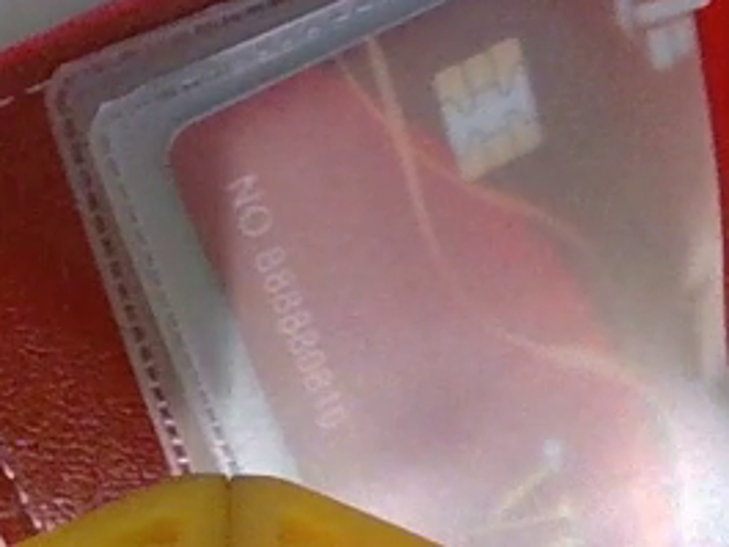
Checking: how far is the red card at pixel (458, 268) from my camera right now (centimetres)?
10.5 cm

Report the point-to-point distance between the red card at pixel (458, 268) and the spot at (375, 413). In centimetres, please.
1.6 cm

Looking at this photo, what's the depth of the spot at (94, 86) (centimetres)?
8.5 cm

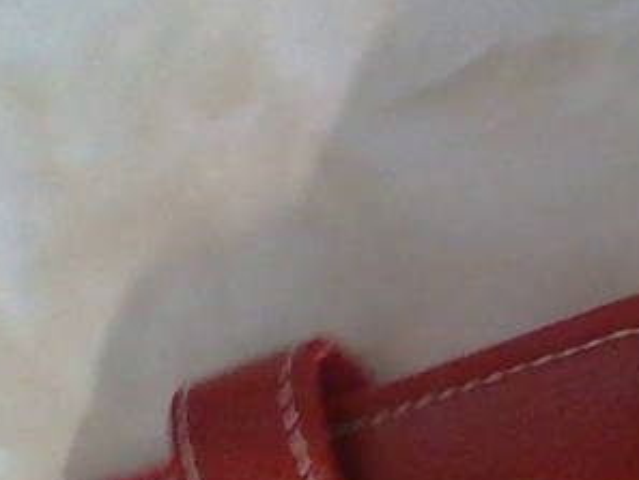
Checking: how far is the spot at (319, 250) from my camera right now (centimetres)?
10.9 cm

Report the point-to-point distance between the spot at (319, 250) and the spot at (577, 31). In centimetres, please.
4.1 cm

Looking at this photo, what's the depth of the spot at (160, 278) (centimetres)?
12.0 cm

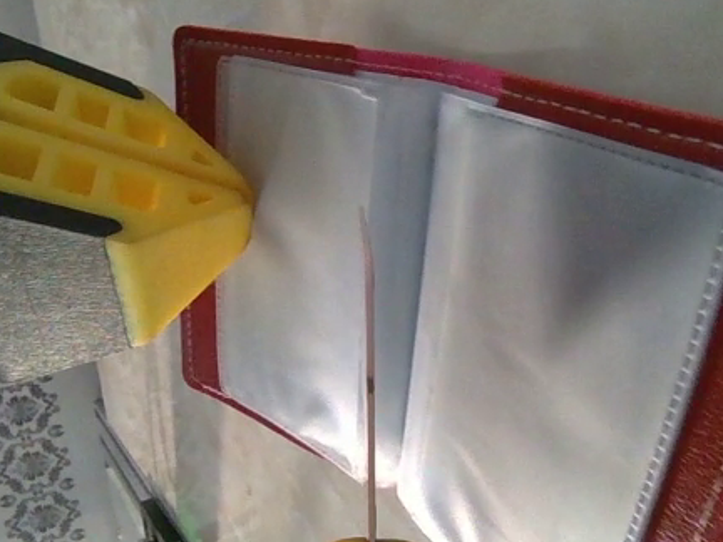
Checking: how far is the card holder at pixel (566, 303) from my camera right now (centimetres)?
10.5 cm

Report the point-to-point distance between the spot at (310, 77) and the card holder at pixel (566, 303). In centimetres, please.
7.3 cm

Looking at this photo, what's the depth of the spot at (517, 248) (centimetres)?
11.2 cm

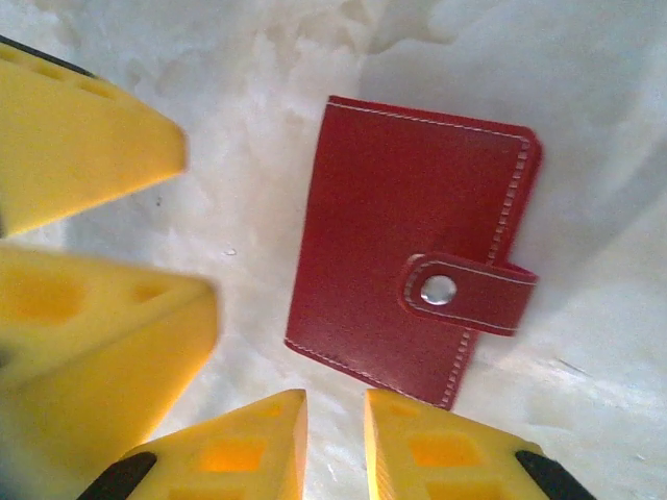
Checking: how far is the spot at (311, 97) from my camera right now (centimetres)?
16.8 cm

Report the point-to-point distance between the spot at (468, 245) and the card holder at pixel (417, 260). In centimetres, please.
1.8 cm

Looking at this photo, what's the depth of the spot at (660, 340) (centimetres)?
12.5 cm

